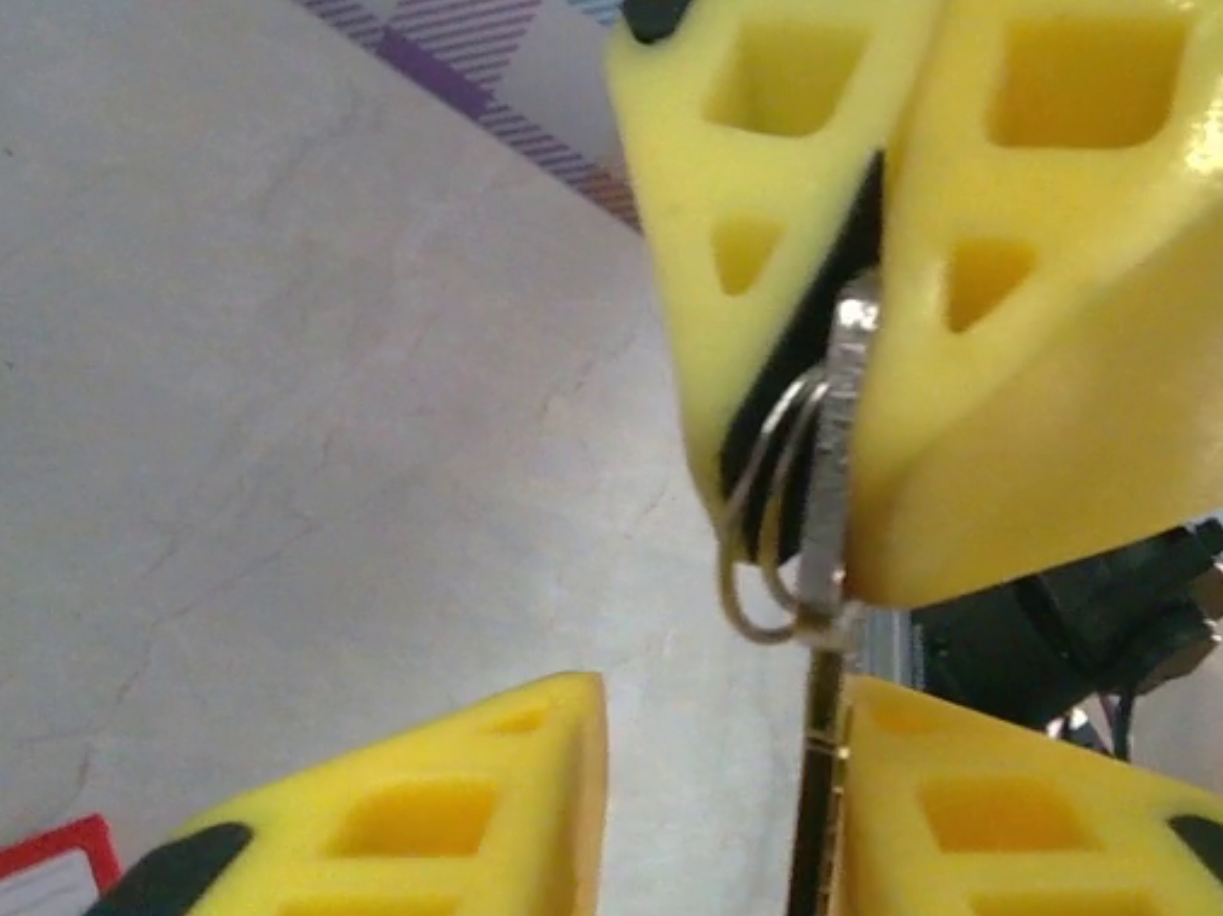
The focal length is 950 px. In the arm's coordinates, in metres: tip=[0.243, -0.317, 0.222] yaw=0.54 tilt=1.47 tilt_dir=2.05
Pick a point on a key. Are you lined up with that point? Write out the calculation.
Key: at (832, 482)
Going straight down, the gripper lands at: (705, 724)
Error right in the image ≈ -0.019 m, ignoring height (the point only appears right of the landing spot because of the viewpoint)
Error up in the image ≈ -0.019 m, ignoring height (the point only appears above the landing spot because of the viewpoint)
Image right, in the arm's axes = (cos(yaw), sin(yaw)) = (cos(0.54), sin(0.54)) = (0.858, 0.514)
Image up, in the arm's axes = (-sin(yaw), cos(yaw)) = (-0.514, 0.858)
Move = error right × image right + error up × image up = -0.019 × (0.858, 0.514) + (-0.019) × (-0.514, 0.858) = (-0.007, -0.026) m
Target = tip + move = (0.243, -0.317) + (-0.007, -0.026) = (0.236, -0.343) m
Distance to move = √((-0.007)² + (-0.026)²) = 0.027 m
Lined up (within 0.02 m)? 0.027 ≥ 0.02, so no
